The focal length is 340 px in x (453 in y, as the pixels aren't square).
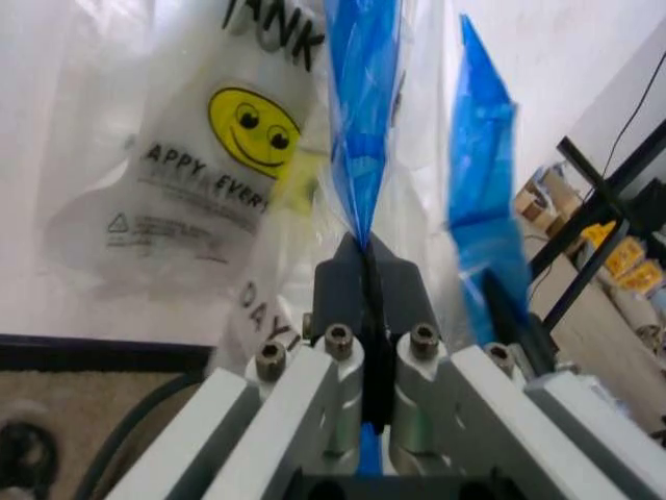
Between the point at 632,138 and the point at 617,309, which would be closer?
the point at 632,138

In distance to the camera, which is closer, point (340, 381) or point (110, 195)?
point (340, 381)

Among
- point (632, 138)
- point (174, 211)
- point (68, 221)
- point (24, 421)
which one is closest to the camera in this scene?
point (68, 221)

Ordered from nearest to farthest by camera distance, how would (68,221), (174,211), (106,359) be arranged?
(68,221) → (174,211) → (106,359)

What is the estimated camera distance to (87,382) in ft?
1.572

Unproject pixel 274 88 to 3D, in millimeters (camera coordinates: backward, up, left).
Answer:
(-328, 119, 57)

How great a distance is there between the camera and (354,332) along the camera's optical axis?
94 mm

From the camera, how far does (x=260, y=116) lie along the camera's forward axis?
0.338 metres

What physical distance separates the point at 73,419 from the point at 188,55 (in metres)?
0.404

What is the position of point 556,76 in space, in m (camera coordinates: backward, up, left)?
(-0.509, 0.199, -0.337)

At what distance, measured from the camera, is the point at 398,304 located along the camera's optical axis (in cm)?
10.2

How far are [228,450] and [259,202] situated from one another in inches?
13.05

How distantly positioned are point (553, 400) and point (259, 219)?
0.357 m

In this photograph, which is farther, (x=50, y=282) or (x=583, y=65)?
(x=583, y=65)

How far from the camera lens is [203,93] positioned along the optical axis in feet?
1.019

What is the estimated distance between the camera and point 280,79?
325mm

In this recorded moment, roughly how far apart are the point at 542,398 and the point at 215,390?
0.070 metres

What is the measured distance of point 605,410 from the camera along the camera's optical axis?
0.217 ft

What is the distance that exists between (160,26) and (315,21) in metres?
0.129

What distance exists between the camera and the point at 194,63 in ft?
0.962

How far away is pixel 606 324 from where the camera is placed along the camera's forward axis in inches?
102.18

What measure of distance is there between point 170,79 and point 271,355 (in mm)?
272

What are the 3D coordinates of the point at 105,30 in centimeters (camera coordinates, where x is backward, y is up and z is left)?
(-25.5, 12.7, 17.4)
